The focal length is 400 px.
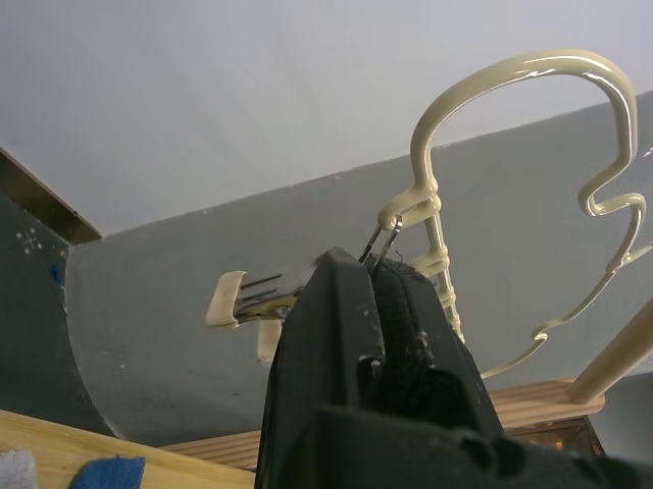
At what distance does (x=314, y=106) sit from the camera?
0.750m

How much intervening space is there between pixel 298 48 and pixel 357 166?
0.289 m

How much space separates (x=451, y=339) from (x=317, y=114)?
2.438ft

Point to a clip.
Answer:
(381,245)

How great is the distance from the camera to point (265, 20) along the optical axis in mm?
613

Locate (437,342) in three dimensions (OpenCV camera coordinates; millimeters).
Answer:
(19, 17, 68)

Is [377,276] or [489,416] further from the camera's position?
[377,276]

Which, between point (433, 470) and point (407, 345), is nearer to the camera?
point (433, 470)

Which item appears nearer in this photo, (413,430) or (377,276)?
(413,430)

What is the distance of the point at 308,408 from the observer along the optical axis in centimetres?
6.1

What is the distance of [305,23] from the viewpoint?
0.626 metres

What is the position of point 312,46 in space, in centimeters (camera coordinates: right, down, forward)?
(-1.8, -32.3, 65.8)

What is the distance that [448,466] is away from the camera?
0.159 ft

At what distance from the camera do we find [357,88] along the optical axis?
73.5 centimetres

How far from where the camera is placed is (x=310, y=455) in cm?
4.9

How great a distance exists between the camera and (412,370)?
6.5cm

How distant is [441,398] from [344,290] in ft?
0.078
